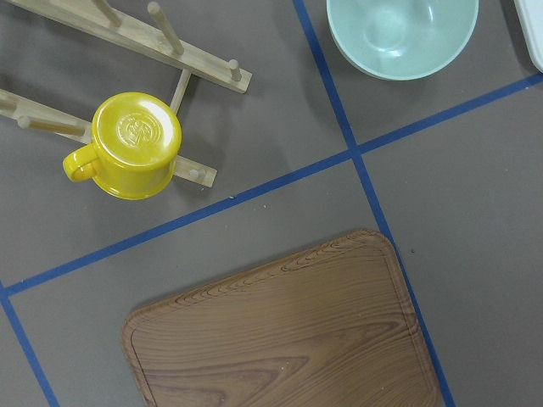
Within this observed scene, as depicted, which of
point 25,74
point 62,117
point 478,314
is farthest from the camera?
point 478,314

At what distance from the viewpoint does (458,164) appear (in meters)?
0.413

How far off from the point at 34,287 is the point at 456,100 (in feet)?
1.590

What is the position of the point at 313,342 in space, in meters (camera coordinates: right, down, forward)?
(0.044, 0.143, 0.412)

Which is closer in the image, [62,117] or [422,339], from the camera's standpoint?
[62,117]

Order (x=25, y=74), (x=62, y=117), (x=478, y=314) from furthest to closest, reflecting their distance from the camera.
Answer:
(x=478, y=314), (x=25, y=74), (x=62, y=117)

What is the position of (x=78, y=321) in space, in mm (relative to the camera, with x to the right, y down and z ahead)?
(-206, 125, 420)

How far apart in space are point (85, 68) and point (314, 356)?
37.8cm

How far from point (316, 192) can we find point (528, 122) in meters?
0.233

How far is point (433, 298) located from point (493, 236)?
9.3 centimetres

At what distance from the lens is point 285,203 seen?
414 millimetres

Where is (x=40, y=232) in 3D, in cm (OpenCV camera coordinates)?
(-24.2, 2.9, 41.1)

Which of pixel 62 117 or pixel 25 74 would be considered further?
pixel 25 74

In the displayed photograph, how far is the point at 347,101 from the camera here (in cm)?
40.6

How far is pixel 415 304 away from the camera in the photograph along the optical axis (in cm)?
42.5

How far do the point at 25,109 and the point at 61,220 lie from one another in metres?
0.121

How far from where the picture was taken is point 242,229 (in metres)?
0.415

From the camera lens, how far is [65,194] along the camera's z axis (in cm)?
40.8

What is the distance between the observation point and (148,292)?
41.9 cm

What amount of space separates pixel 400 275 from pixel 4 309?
421 millimetres

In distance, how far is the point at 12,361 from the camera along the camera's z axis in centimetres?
42.2

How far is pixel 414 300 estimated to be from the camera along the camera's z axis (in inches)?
16.71
